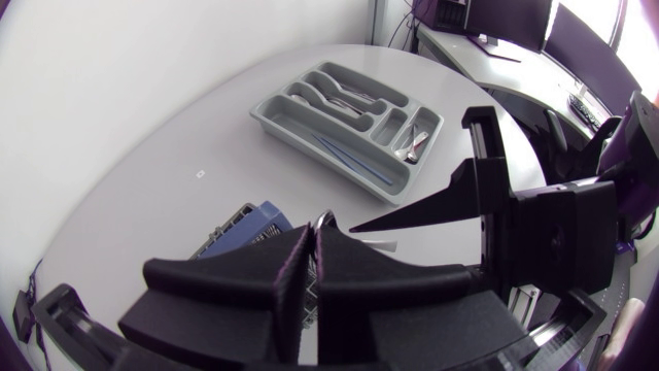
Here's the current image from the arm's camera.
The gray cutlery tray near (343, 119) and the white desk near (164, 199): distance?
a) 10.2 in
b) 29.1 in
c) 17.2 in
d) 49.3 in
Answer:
c) 17.2 in
